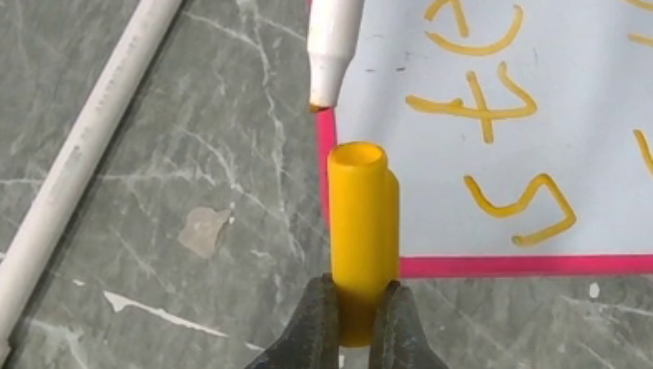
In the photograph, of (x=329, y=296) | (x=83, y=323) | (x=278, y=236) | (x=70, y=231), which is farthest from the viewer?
(x=70, y=231)

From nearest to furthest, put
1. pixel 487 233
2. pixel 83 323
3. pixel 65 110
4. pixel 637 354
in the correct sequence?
pixel 487 233
pixel 637 354
pixel 83 323
pixel 65 110

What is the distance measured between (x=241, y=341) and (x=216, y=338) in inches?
0.68

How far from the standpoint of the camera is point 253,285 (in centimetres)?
43.7

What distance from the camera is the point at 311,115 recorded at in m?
0.472

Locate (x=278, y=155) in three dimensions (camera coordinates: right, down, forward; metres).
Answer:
(-0.029, -0.018, 0.470)

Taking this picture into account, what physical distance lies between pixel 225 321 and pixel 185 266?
0.163 ft

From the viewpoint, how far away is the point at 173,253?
18.59 inches

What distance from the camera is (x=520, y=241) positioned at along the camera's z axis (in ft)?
0.776

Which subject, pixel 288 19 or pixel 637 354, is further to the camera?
pixel 288 19

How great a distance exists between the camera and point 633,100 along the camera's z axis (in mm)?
274

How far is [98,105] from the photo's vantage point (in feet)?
1.700

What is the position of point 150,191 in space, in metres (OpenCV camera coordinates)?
(-0.117, 0.006, 0.501)

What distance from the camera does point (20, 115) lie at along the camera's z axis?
588 millimetres

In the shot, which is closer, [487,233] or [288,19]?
[487,233]

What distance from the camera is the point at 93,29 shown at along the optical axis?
596 millimetres

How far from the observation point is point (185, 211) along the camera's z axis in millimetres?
482

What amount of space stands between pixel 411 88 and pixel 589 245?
83 mm

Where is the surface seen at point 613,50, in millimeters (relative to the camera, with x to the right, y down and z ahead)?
(117, -54, 283)

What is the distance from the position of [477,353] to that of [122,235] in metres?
0.256

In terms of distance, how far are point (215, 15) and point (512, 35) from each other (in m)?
0.318

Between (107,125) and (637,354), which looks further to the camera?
(107,125)

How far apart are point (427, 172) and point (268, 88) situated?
10.67 inches
